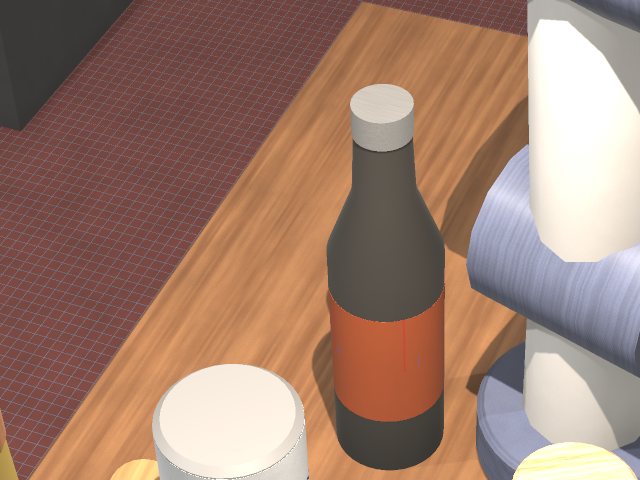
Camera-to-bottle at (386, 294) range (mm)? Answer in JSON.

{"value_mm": 877}

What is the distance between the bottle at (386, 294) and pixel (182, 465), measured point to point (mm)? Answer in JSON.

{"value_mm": 132}

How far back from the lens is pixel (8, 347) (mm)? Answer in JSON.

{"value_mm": 2344}

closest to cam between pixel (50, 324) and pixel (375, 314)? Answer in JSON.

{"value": "pixel (375, 314)"}

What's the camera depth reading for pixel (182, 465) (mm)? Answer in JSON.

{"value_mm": 836}

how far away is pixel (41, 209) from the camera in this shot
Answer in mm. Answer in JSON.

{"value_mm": 2546}

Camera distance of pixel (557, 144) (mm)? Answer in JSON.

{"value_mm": 790}

